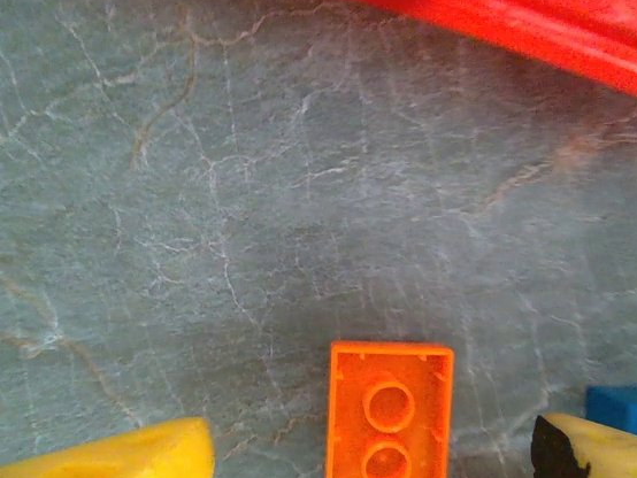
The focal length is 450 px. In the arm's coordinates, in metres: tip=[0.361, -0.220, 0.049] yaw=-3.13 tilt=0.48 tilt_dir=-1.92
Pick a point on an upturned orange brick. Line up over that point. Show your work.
Upturned orange brick: pixel (388, 445)
Going straight down, the gripper lands at: (352, 405)
Error right in the picture ≈ 0.009 m
Error up in the picture ≈ -0.011 m
Picture right, in the arm's axes = (cos(yaw), sin(yaw)) = (cos(-3.13), sin(-3.13)) = (-1.000, -0.012)
Picture up, in the arm's axes = (-sin(yaw), cos(yaw)) = (0.012, -1.000)
Move = error right × picture right + error up × picture up = 0.009 × (-1.000, -0.012) + (-0.011) × (0.012, -1.000) = (-0.009, 0.011) m
New position = tip + move = (0.361, -0.220) + (-0.009, 0.011) = (0.352, -0.209) m
Distance to move = √((-0.009)² + 0.011²) = 0.014 m
Lined up before the move (within 0.02 m)? 0.014 < 0.02, so yes
